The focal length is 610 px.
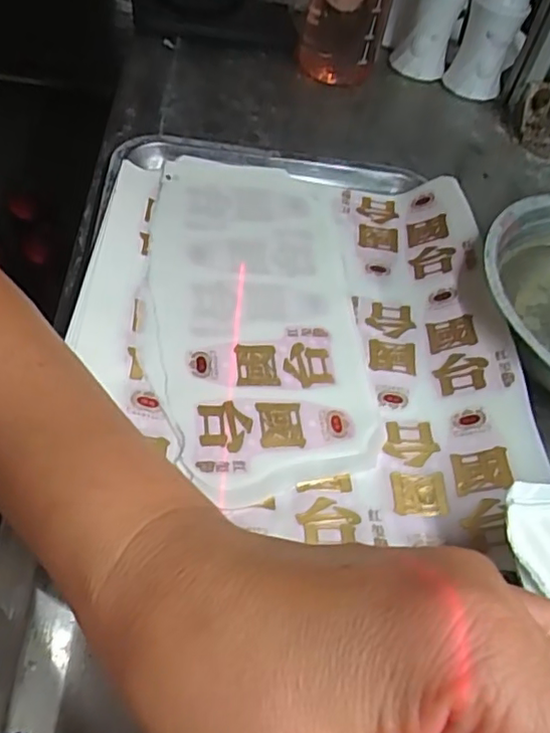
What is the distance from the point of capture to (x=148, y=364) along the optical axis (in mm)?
365

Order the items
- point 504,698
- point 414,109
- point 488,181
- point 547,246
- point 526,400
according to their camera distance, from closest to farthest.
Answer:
1. point 504,698
2. point 526,400
3. point 547,246
4. point 488,181
5. point 414,109

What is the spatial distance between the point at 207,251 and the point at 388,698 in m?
0.348

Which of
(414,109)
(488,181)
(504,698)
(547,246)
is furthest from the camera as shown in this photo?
(414,109)

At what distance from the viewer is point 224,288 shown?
1.347ft

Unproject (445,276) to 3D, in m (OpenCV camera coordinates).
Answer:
(0.122, -0.064, 0.437)

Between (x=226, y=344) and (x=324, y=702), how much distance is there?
28.0cm

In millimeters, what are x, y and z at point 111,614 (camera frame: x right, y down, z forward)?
(-37, 57, 140)

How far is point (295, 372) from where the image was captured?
1.249ft

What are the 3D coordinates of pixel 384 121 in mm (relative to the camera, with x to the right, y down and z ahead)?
(107, -240, 600)

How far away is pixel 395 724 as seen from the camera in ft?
0.379

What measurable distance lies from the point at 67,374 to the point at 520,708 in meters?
0.170

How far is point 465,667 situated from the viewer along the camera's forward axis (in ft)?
0.360

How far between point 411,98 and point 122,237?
38.0 centimetres

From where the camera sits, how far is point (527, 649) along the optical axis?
11.3cm

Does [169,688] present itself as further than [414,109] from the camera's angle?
No

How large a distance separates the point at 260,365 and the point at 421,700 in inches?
10.79

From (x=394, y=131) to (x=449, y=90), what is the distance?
97mm

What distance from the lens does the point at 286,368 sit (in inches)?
15.02

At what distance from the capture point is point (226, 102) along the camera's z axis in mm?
555

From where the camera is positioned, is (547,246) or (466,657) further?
(547,246)

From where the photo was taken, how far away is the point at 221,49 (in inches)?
24.52

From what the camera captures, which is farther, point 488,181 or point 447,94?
point 447,94
